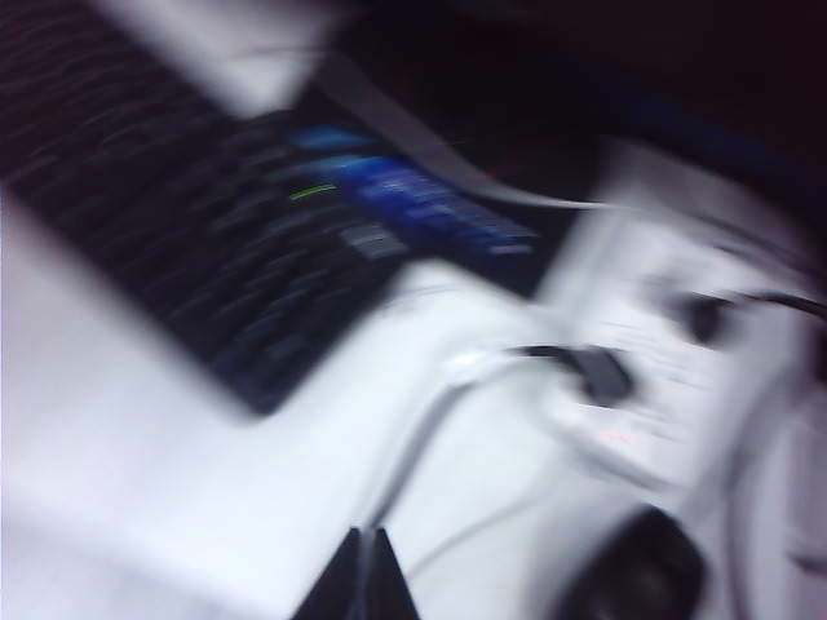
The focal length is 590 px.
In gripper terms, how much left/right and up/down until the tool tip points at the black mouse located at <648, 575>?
Right 5.0 in and down 8.0 in.
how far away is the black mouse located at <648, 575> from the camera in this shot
12.3 in.
